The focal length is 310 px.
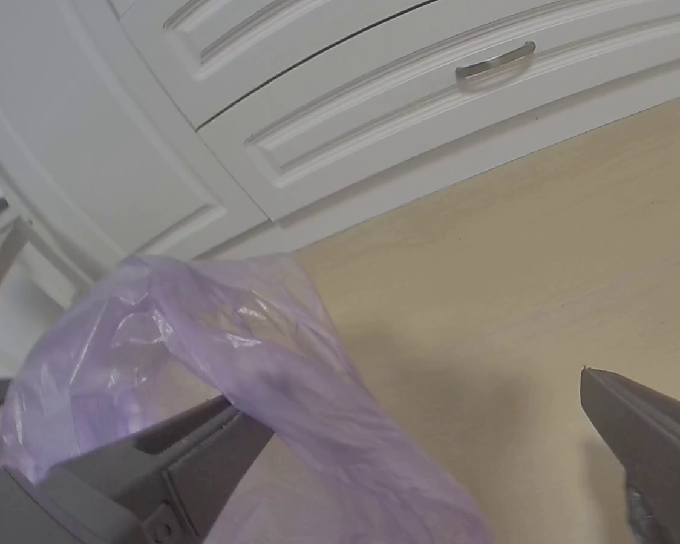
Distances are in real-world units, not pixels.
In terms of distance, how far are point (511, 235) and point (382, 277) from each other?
181mm

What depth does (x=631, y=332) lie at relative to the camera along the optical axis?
20.2 centimetres

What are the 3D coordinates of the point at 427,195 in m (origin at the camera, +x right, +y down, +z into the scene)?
(0.137, -0.122, 0.475)

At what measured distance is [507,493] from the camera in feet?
0.675

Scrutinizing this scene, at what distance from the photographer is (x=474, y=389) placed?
272mm

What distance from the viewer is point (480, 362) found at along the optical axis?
283 mm

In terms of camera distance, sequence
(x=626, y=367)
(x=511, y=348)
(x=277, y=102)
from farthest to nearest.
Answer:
(x=277, y=102) → (x=511, y=348) → (x=626, y=367)

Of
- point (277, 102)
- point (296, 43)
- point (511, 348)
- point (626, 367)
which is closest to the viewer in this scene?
point (626, 367)

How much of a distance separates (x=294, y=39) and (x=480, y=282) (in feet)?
1.172

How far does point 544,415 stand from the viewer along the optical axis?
0.221 meters

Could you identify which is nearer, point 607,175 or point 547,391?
point 547,391

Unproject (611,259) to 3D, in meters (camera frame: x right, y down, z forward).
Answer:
(0.276, -0.004, 0.245)

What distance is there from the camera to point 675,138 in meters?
0.246

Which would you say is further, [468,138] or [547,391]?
[468,138]

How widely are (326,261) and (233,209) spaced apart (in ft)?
0.572

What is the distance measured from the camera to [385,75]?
33.2 cm

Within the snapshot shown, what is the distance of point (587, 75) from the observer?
0.278 meters

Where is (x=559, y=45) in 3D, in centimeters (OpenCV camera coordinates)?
(25.9, -28.1, 25.9)

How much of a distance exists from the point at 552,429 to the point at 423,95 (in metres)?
0.390

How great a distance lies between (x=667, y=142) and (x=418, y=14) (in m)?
0.392

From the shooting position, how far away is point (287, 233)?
55.6 cm

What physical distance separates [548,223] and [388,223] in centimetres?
24.4

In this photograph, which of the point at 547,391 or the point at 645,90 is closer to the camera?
the point at 547,391
